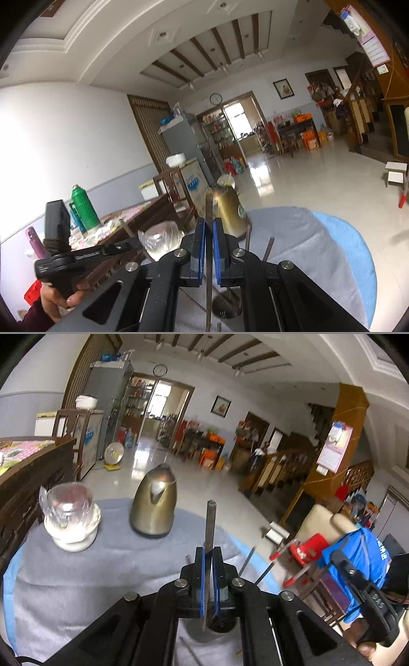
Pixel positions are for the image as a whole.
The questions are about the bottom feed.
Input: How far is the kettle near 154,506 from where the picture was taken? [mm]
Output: Approx. 447 mm
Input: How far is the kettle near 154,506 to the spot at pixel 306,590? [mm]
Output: Approx. 1261 mm
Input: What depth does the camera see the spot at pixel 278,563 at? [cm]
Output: Approx. 158.2 cm
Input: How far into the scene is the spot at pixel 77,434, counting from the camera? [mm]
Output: Approx. 964 mm
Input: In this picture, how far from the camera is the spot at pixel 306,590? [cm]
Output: Approx. 91.9 cm
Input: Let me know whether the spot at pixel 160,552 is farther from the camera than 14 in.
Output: Yes
